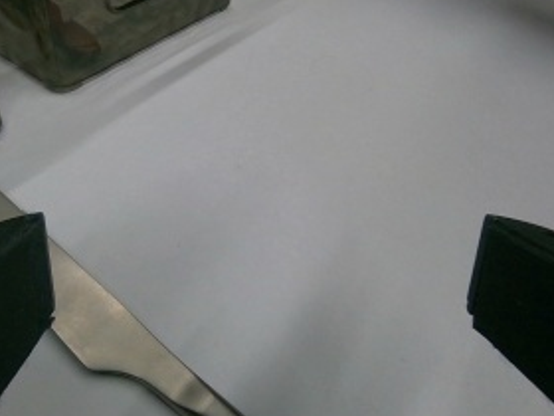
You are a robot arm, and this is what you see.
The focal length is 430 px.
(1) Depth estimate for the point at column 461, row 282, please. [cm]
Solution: 18.8 centimetres.
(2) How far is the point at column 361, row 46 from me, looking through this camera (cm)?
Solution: 29.8 centimetres.
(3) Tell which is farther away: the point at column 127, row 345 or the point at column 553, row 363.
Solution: The point at column 127, row 345.
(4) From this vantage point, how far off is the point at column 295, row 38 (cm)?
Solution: 28.7 centimetres.
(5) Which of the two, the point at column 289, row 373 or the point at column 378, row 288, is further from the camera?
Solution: The point at column 378, row 288.
